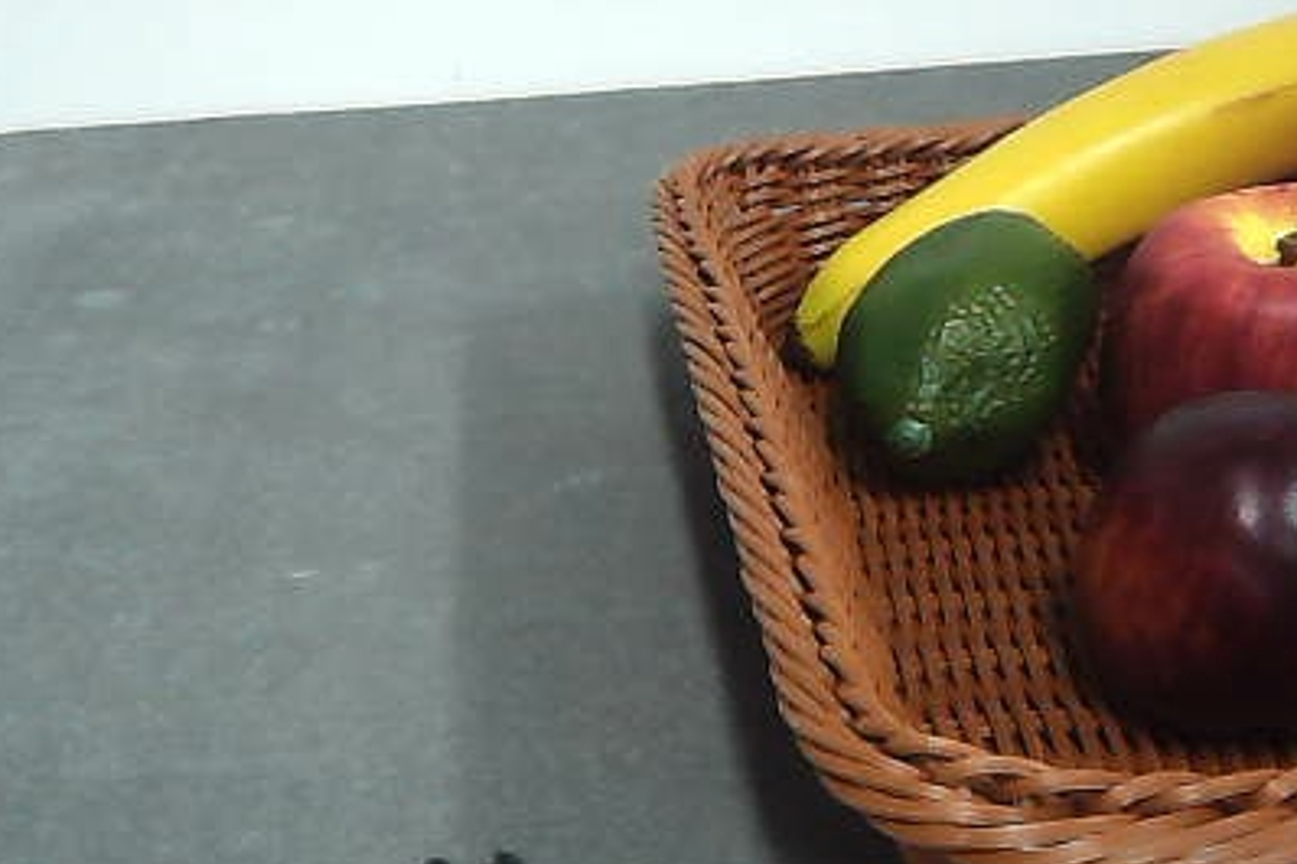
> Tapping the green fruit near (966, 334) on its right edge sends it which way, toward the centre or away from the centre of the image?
toward the centre
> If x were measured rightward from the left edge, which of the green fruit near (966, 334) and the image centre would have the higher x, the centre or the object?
the object
